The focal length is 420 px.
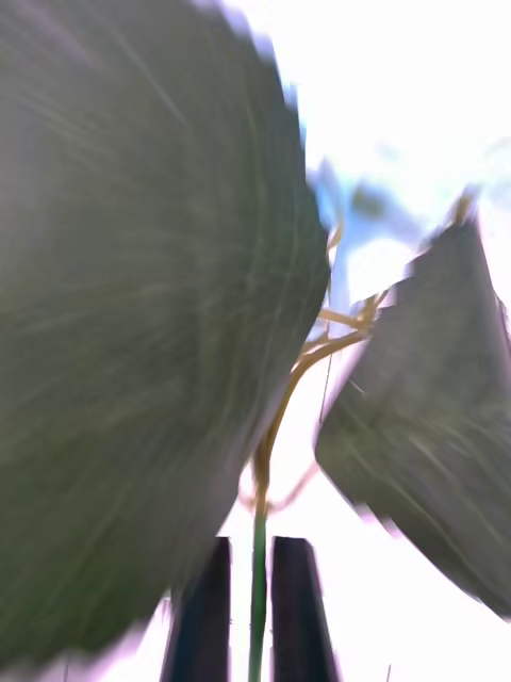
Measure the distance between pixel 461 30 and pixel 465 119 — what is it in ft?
0.148

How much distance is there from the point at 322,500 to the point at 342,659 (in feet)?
0.250

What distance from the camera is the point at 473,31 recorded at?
20.3 cm

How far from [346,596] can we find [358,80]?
25.7 centimetres

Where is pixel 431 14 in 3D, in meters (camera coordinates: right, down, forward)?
(0.089, -0.163, 0.206)

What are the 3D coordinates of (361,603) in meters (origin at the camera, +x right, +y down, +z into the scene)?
(0.052, 0.126, 0.199)

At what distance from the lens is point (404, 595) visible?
19.6cm

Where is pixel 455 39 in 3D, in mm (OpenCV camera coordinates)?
(100, -149, 204)

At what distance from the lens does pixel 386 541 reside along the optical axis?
199 mm

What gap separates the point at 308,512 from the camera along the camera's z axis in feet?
0.673

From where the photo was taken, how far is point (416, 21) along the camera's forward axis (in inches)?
8.15

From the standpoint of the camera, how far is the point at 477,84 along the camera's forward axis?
20.1 centimetres

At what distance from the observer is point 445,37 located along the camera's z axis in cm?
20.5

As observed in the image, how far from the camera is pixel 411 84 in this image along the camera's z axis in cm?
20.7

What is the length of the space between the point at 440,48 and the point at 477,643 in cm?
28.6

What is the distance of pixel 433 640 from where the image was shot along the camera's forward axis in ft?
0.636

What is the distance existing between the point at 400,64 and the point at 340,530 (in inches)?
9.20
